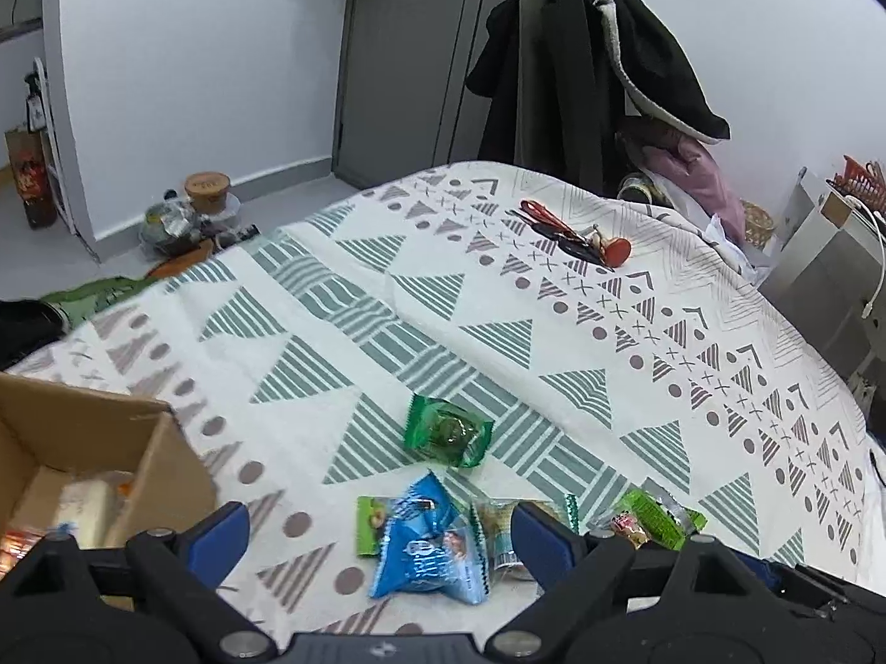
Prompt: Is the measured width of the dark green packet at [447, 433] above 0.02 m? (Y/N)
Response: Y

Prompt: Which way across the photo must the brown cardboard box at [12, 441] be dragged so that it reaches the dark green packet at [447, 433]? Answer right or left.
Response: right

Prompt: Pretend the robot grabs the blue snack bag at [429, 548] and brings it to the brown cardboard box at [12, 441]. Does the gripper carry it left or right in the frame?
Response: left

